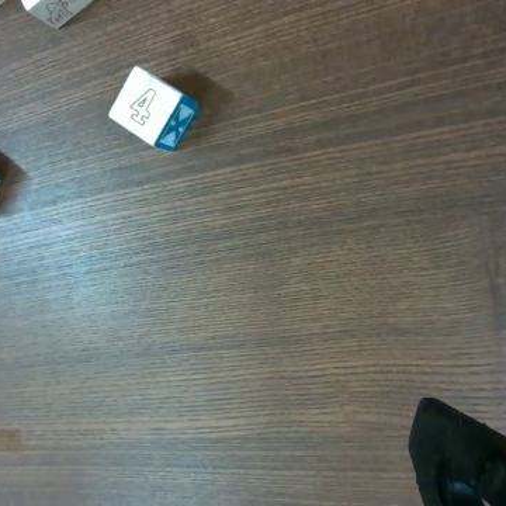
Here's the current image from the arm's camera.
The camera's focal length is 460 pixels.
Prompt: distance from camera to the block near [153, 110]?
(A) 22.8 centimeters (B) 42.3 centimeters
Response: A

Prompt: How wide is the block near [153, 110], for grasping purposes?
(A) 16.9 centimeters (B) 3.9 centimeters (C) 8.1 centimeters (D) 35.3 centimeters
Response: B

